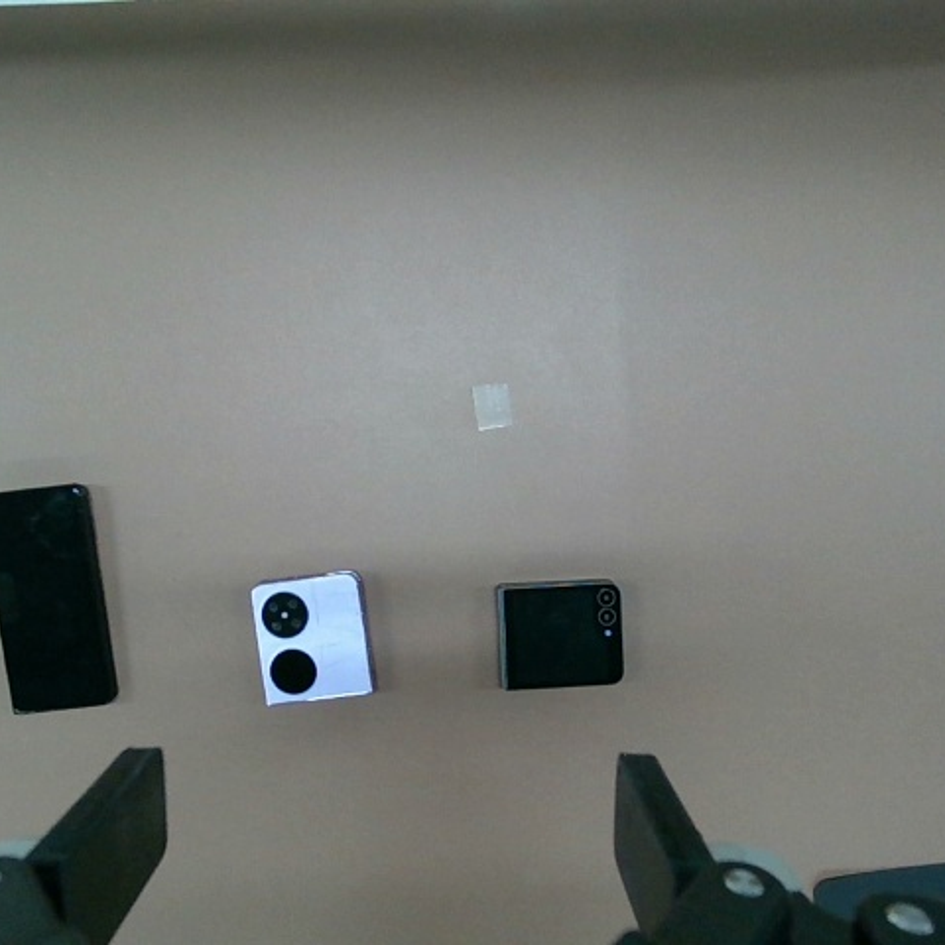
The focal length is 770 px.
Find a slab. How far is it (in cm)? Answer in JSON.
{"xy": [48, 597], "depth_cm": 52.5}
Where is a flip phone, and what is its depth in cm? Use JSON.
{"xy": [558, 634], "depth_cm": 51.6}
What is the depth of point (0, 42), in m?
0.514
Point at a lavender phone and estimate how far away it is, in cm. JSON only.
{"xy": [314, 638], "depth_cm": 51.8}
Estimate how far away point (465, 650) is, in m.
0.534
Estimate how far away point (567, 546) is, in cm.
52.8
